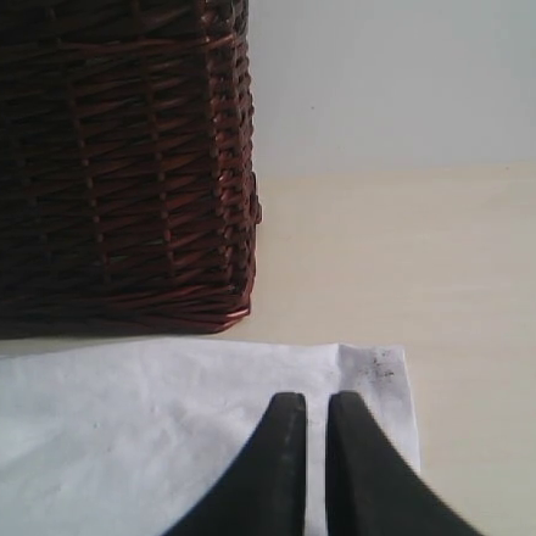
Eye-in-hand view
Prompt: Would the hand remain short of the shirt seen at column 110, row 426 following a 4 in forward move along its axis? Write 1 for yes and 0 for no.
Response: 1

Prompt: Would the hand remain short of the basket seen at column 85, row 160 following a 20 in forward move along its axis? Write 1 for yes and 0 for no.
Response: 0

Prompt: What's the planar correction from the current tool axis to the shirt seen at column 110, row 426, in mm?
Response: In the gripper's frame, pointing the fingers straight at the shirt seen at column 110, row 426 calls for a shift of 121 mm to the left and 148 mm down.

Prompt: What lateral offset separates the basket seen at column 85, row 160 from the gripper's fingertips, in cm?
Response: For the basket seen at column 85, row 160: 13.9 cm to the left.

